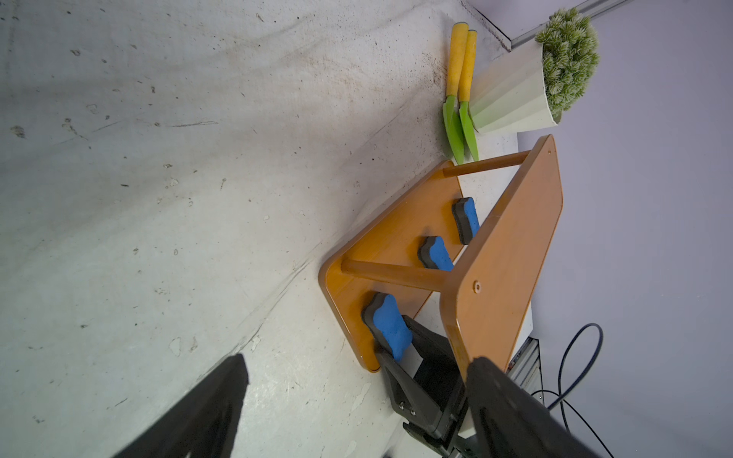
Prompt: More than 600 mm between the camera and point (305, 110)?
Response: No.

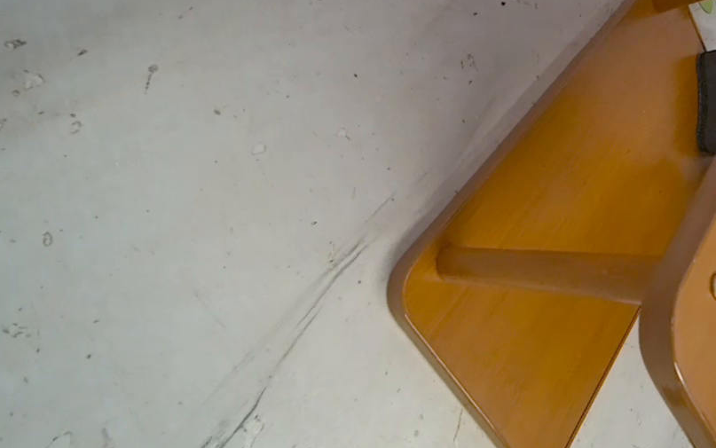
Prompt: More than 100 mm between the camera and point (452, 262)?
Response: Yes.

